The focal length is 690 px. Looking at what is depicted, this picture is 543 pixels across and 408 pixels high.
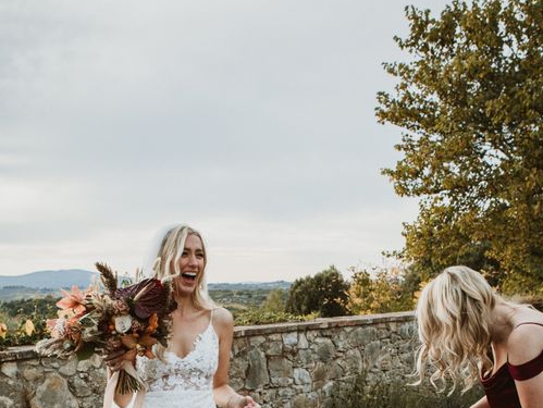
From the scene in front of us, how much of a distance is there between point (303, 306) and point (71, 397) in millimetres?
9070

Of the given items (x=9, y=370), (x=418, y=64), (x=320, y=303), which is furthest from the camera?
(x=320, y=303)

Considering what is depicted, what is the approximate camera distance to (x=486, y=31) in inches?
441

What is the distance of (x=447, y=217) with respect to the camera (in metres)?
11.5

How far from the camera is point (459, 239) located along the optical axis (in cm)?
1158

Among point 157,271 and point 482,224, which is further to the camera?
point 482,224

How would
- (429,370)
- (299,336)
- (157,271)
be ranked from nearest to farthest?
1. (157,271)
2. (299,336)
3. (429,370)

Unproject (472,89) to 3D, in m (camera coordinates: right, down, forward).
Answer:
(3.37, -1.91, 11.58)

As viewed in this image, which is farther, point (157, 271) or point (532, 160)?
point (532, 160)

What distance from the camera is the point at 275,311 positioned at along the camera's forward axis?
9.36 metres

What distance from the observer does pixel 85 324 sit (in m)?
2.92

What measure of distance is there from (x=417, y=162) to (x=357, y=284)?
14.3 ft

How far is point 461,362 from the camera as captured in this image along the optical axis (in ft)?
9.42

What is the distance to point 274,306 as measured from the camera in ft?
45.9

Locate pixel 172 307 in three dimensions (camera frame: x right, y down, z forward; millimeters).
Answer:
(-449, 468, 3138)

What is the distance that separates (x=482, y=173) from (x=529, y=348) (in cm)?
899

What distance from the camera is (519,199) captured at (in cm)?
1075

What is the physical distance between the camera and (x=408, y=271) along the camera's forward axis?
18.0m

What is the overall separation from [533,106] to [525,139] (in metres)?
0.55

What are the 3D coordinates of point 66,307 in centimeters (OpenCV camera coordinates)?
(-89, 45, 302)

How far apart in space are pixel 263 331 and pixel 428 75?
19.8 feet

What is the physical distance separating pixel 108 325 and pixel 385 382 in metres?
6.59
